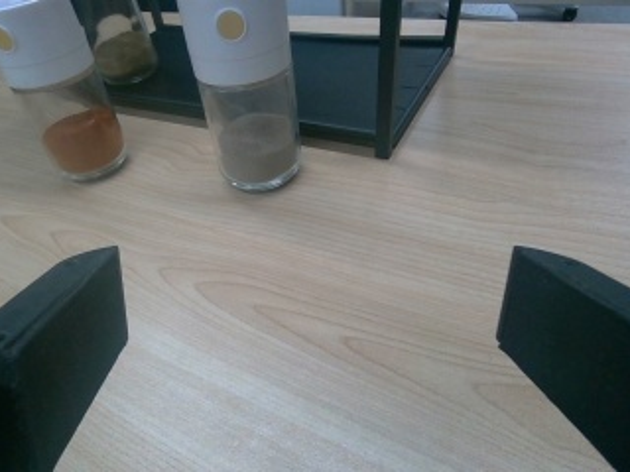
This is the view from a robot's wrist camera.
Depth reading at pixel (581,319)?
Answer: approx. 7.8 cm
Is pixel (534,341) farther from the camera than pixel (520,437)? Yes or no?
Answer: no
dist pixel (534,341) to pixel (495,288)?
Answer: approx. 11.9 cm
How far off is pixel (495,288) from whoever took this picture?
Answer: approx. 20.4 cm
